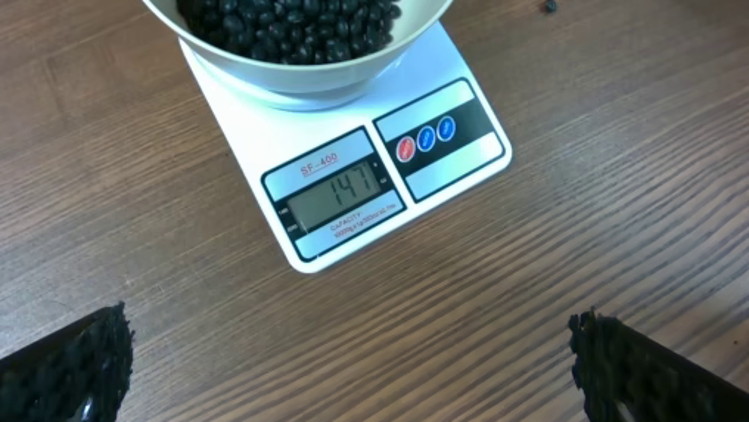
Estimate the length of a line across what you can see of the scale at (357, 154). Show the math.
True size ≈ 15.0 cm
Opposite edges: (239, 161), (458, 52)
Apparent size = √((458 − 239)² + (161 − 52)²) = 245 px
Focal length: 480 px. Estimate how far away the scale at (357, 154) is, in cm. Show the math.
Distance = focal length × true size ÷ apparent size = 480 × 15.0 ÷ 245 = 29.4 cm
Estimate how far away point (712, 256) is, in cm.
31.2
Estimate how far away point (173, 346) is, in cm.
26.0
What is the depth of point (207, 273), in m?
0.272
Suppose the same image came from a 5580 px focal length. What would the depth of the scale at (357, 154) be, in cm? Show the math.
Distance = focal length × true size ÷ apparent size = 5580 × 15.0 ÷ 245 = 341.6 cm
